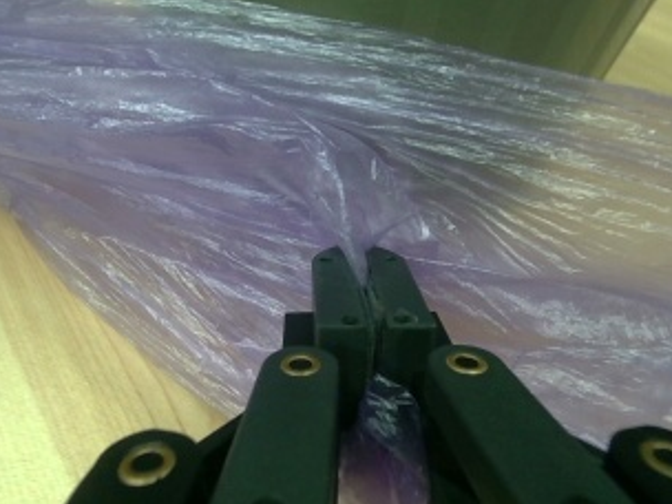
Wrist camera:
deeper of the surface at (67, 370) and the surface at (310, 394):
surface at (67, 370)
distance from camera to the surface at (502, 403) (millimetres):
63
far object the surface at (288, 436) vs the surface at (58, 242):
surface at (58, 242)
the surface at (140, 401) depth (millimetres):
126
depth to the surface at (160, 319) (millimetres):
112
